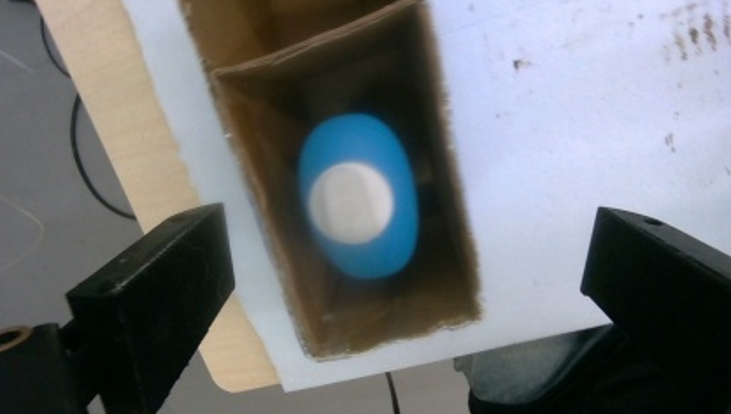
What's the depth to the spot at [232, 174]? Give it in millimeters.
Estimated at 350 millimeters.
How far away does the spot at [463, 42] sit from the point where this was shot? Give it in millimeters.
Somewhere near 307 millimeters.
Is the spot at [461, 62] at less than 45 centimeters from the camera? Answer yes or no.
Yes.
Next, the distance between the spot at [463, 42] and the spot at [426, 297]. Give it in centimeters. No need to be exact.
Roughly 21 centimeters.
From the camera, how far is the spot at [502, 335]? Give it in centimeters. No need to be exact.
37 centimeters or so.
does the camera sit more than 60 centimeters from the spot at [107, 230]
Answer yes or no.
Yes.
